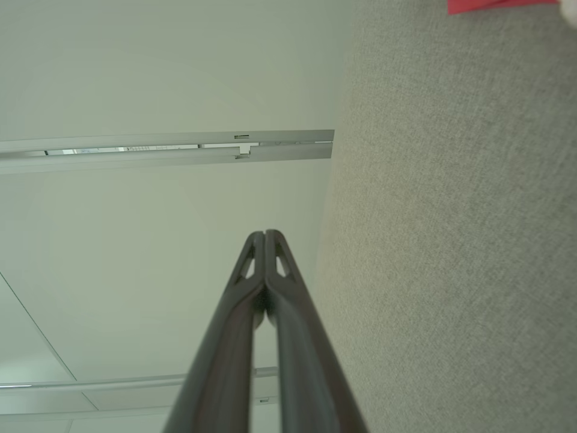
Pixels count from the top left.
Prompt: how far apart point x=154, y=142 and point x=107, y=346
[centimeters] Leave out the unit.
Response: 77.0

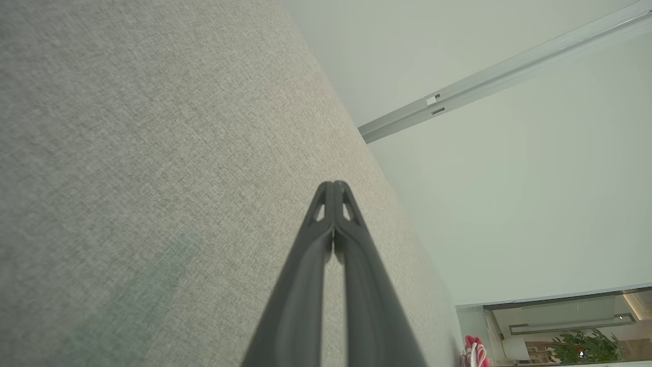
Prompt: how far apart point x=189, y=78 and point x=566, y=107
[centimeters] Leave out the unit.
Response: 81.9

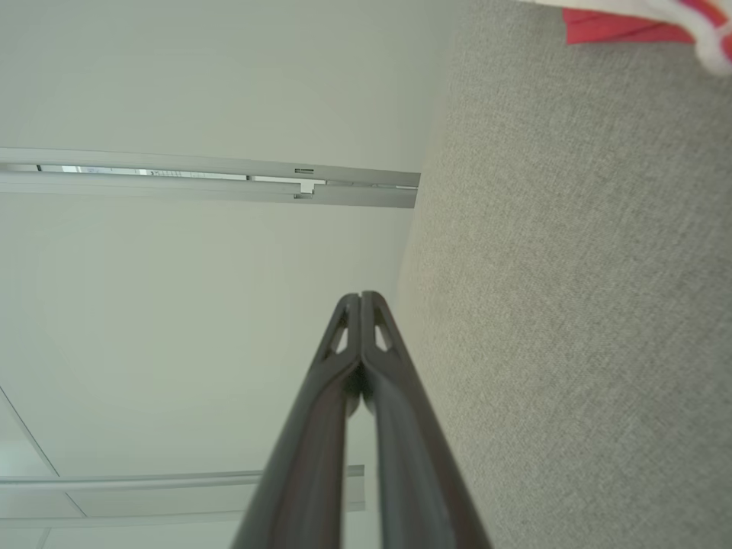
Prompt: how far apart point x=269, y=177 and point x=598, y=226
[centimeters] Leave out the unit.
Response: 57.7

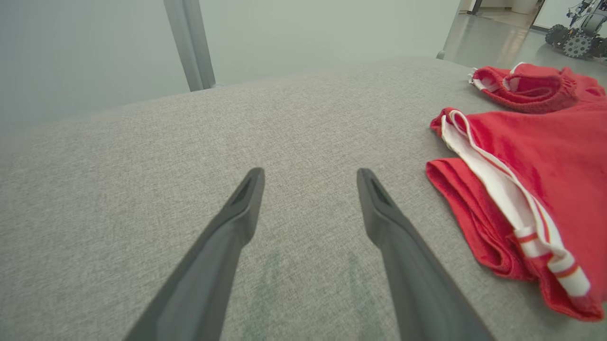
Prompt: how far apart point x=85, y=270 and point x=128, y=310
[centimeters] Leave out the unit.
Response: 4.0

